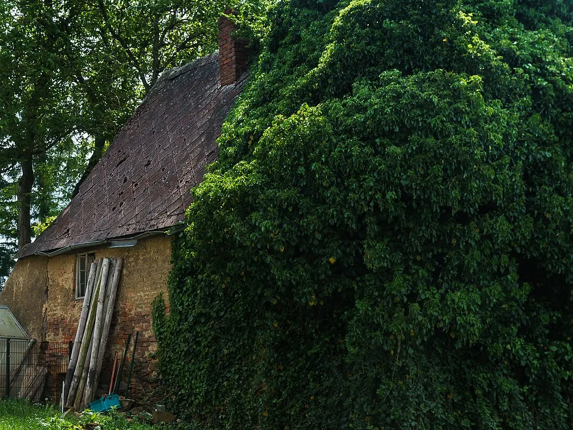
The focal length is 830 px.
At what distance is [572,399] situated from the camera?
12.2 metres

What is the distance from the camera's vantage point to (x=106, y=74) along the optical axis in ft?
86.2

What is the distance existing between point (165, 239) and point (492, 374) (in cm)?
749

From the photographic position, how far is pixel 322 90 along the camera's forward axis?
12.0 m

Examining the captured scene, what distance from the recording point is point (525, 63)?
12.0 meters

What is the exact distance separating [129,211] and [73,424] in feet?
19.8

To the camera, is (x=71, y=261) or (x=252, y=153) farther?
(x=71, y=261)

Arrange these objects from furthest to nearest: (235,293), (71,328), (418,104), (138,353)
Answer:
(71,328) > (138,353) > (235,293) > (418,104)

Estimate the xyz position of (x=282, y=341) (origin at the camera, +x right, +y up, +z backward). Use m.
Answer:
(-0.07, -1.96, -12.90)

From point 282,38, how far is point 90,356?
813 cm

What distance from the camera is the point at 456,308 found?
1060 cm

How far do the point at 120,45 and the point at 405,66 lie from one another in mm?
17258

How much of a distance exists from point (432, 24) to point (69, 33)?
56.3 feet

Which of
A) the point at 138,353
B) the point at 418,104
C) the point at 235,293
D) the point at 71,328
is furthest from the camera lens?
the point at 71,328

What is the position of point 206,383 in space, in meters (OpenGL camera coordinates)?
(-1.41, -2.95, -14.57)

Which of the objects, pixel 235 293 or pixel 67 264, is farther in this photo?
pixel 67 264

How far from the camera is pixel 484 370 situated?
11523mm

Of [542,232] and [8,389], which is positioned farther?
[8,389]

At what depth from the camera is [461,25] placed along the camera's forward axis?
11.5 m

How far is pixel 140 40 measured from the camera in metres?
27.0

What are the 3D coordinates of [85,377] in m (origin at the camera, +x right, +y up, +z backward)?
(-4.27, -3.46, -17.61)

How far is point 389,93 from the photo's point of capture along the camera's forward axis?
10742 millimetres

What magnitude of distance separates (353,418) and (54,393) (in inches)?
447
